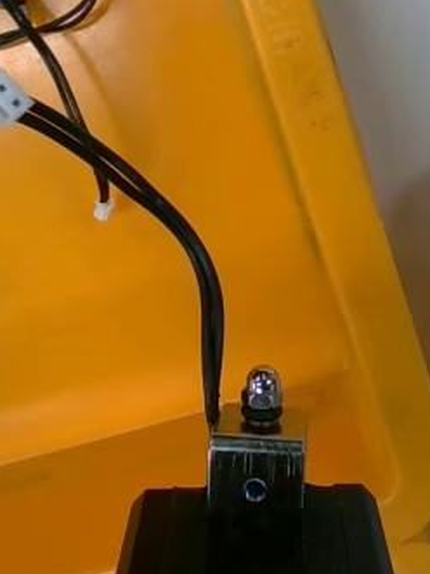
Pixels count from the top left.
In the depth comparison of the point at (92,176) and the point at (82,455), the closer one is the point at (92,176).
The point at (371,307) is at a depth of 17.5 centimetres.
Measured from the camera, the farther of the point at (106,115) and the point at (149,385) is the point at (149,385).
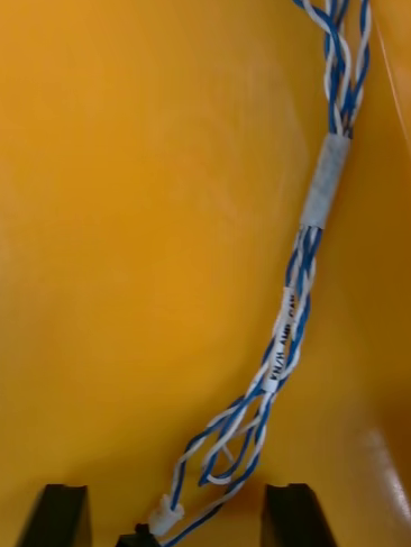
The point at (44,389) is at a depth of 10.1 centimetres.
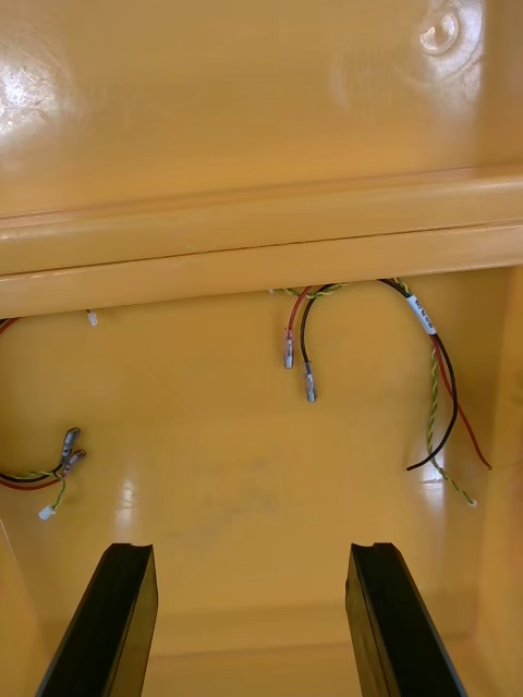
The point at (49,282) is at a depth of 15.1 centimetres.
